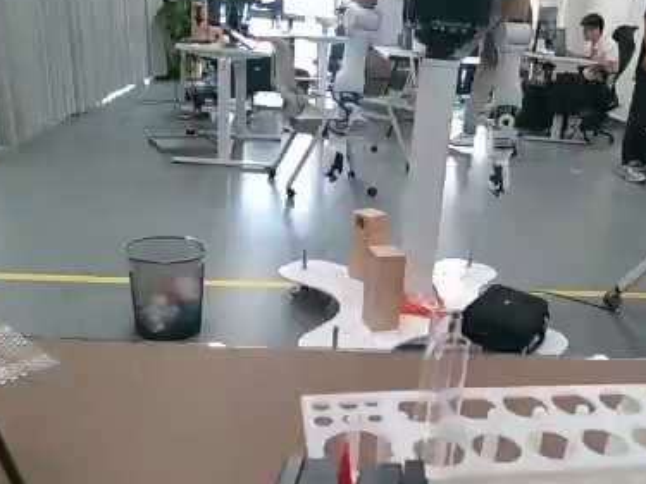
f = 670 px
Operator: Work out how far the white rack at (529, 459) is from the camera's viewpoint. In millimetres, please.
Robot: 292 millimetres
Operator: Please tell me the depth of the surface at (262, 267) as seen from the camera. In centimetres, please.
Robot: 286.0 centimetres
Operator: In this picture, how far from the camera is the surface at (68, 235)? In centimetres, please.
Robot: 310.5 centimetres
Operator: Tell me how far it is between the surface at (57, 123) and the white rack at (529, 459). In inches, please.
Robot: 226.4 inches
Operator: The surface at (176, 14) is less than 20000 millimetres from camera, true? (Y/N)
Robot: Y
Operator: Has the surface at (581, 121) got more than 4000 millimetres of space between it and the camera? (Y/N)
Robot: Y
